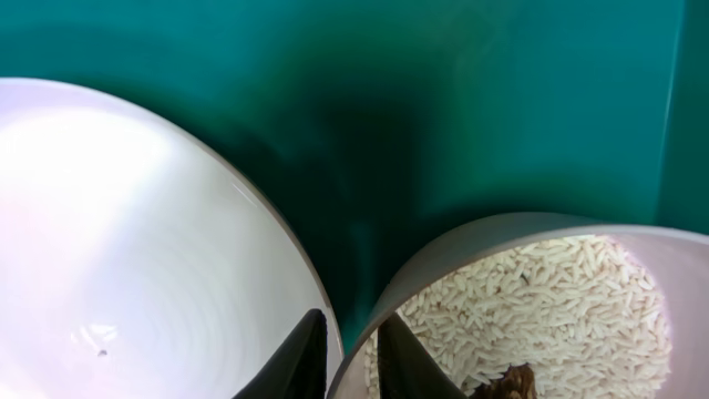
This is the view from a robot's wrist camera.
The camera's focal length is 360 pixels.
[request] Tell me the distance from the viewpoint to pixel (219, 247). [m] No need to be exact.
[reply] 0.13 meters
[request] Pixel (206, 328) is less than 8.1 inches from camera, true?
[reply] Yes
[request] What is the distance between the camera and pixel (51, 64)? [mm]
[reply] 121 millimeters
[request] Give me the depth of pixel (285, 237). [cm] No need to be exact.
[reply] 12 centimeters
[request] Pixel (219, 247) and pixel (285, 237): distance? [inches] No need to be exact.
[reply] 1 inch
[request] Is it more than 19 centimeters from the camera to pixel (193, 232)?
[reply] No
